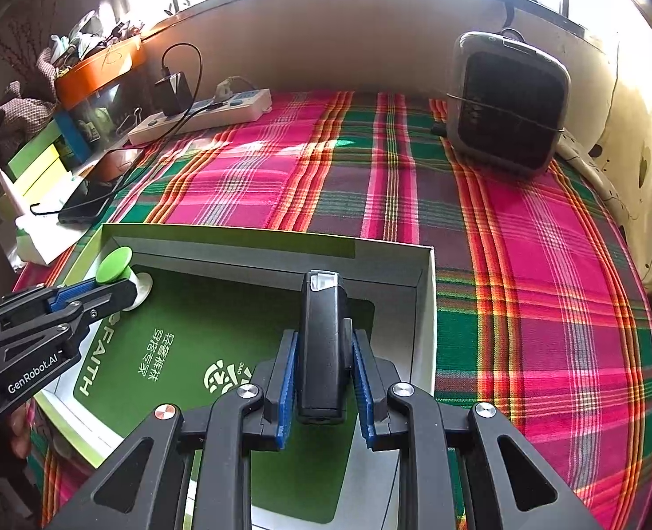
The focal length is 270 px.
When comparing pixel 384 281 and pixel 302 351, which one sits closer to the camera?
pixel 302 351

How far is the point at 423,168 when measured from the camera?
22.4 cm

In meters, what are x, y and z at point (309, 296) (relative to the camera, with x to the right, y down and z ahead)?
(-0.007, 0.014, 0.118)

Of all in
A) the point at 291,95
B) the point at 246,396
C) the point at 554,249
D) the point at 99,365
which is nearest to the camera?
the point at 246,396

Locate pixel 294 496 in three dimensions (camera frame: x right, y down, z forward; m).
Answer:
(-0.014, 0.105, 0.090)

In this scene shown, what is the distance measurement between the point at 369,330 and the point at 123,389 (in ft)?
0.506

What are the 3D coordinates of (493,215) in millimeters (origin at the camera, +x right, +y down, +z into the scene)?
(132, -40, 185)

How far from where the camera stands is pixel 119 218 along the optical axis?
221 mm

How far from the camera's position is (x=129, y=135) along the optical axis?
344 mm

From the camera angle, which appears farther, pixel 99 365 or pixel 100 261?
pixel 100 261

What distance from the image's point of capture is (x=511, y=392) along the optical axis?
0.108 metres

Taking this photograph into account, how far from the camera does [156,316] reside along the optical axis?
151 millimetres

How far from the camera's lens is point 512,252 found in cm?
16.2

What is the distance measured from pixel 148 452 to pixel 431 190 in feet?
0.765

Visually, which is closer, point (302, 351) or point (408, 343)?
point (302, 351)

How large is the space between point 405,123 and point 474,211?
0.162 metres

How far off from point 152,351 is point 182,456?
106 millimetres

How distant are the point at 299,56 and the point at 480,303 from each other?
451 mm

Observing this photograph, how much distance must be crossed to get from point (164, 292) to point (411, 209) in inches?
7.28

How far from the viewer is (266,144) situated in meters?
0.272

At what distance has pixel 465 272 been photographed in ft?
0.512

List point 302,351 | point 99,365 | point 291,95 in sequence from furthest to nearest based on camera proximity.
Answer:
point 291,95 > point 99,365 > point 302,351

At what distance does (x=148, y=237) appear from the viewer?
166 millimetres
